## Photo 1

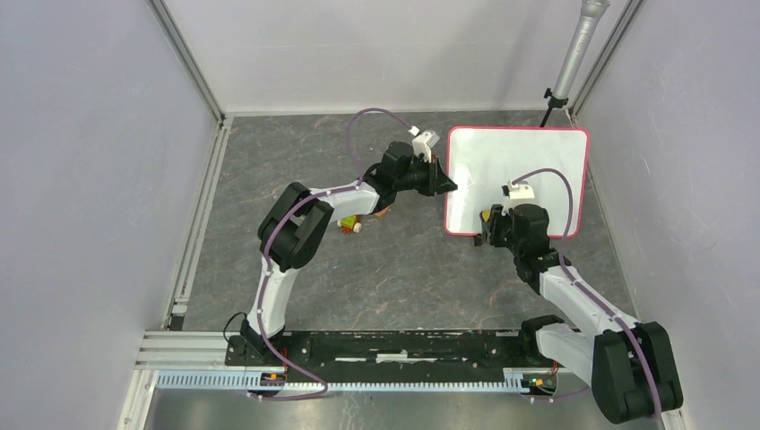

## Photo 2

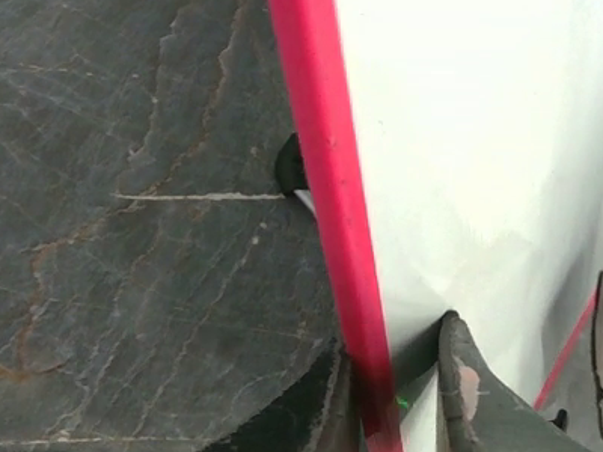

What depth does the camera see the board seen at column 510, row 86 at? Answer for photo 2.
The camera sees the board seen at column 510, row 86 at a depth of 12.6 cm.
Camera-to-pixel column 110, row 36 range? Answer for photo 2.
Pixel column 110, row 36 sits 24.1 cm from the camera.
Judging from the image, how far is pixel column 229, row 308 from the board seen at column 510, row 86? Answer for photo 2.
The vector from pixel column 229, row 308 to the board seen at column 510, row 86 has a length of 13.7 cm.
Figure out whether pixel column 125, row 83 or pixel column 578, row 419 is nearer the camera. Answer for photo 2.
Of pixel column 578, row 419 and pixel column 125, row 83, the shallower in depth is pixel column 125, row 83.
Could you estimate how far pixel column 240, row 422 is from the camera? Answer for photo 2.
The distance from the camera to pixel column 240, row 422 comes out to 9.1 cm.
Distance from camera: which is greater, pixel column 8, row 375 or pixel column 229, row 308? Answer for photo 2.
Of pixel column 8, row 375 and pixel column 229, row 308, the one with the larger depth is pixel column 229, row 308.
